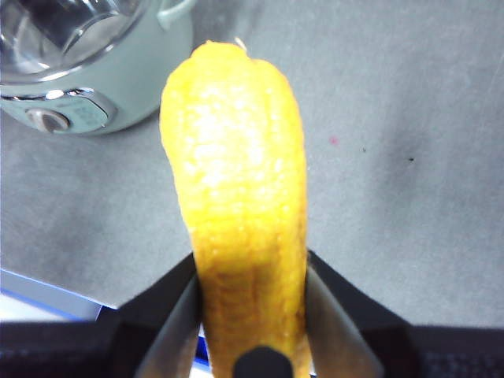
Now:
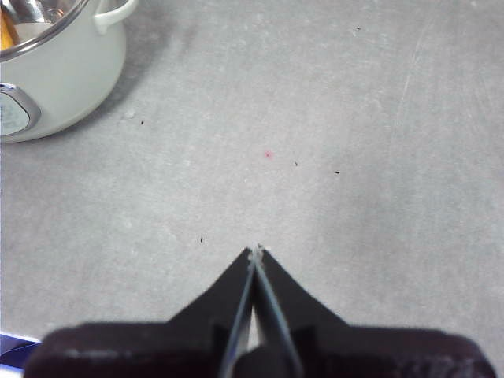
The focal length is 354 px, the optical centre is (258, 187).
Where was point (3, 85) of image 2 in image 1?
[82, 90]
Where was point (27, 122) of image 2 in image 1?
[106, 119]
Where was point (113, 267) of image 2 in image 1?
[184, 250]
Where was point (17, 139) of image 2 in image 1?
[100, 133]
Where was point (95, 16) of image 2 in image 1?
[159, 14]
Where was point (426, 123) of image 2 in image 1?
out of view
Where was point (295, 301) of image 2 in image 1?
on the gripper
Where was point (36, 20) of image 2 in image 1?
[113, 14]
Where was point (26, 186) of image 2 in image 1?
[111, 173]
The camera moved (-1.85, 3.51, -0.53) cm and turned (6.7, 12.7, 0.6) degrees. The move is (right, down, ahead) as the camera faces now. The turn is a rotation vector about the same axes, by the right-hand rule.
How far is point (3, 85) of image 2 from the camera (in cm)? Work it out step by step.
In image 1: (82, 90)
Lens distortion: small
Corrected for the turn = (82, 90) rotated by (-6.7, -12.7, -0.6) degrees = (-24, 125)
Parallax in y = 125 − 85 = 40 px
Pixels from centre = 125 − 187 = -62 px
Depth = (focal length × move down − pixels from centre × move ahead) / parallax = (354 × 3.51 − (-62) × (-0.53)) / 40 = (1242.54 − 32.86) / 40 = 1209.68 / 40 = 30.2 cm
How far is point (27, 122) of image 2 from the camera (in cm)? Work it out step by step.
In image 1: (106, 119)
Lens distortion: small
Corrected for the turn = (106, 119) rotated by (-6.7, -12.7, -0.6) degrees = (4, 157)
Parallax in y = 157 − 122 = 35 px
Pixels from centre = 157 − 187 = -30 px
Depth = (focal length × move down − pixels from centre × move ahead) / parallax = (354 × 3.51 − (-30) × (-0.53)) / 35 = (1242.54 − 15.9) / 35 = 1226.64 / 35 = 35.0 cm
